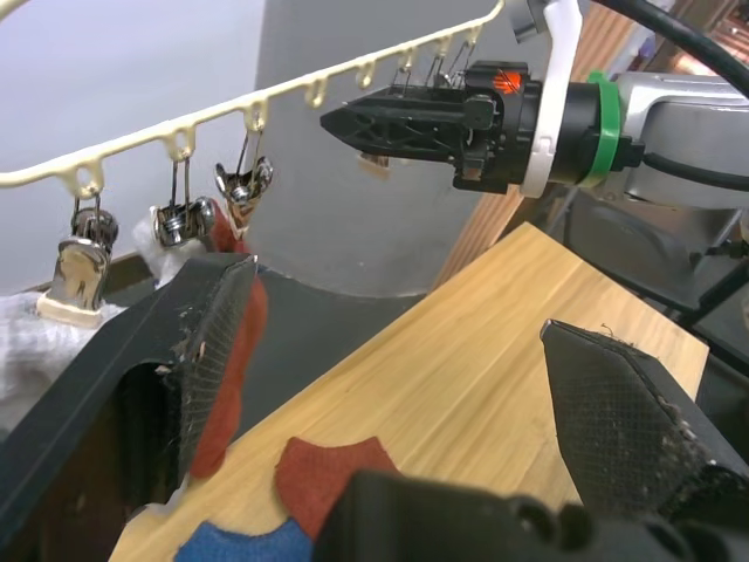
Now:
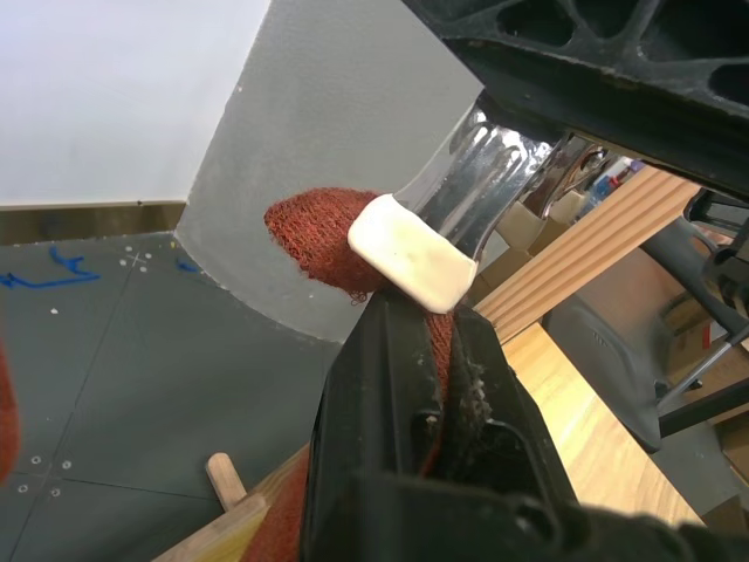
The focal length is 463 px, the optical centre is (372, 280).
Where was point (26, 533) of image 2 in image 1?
hidden
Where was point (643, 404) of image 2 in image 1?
[676, 272]
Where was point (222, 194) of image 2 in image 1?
[269, 202]
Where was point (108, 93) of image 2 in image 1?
hidden
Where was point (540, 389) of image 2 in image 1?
[530, 264]
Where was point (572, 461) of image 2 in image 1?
[561, 304]
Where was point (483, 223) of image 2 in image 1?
moved
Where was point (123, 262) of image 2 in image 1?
hidden
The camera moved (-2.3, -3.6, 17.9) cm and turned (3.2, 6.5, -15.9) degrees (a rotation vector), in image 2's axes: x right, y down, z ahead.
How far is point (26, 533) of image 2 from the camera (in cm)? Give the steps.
In image 1: hidden, so can't triangulate
Depth by eye: about 66.0 cm
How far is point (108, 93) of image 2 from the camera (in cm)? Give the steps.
In image 1: hidden, so can't triangulate
Depth by eye: about 66.3 cm
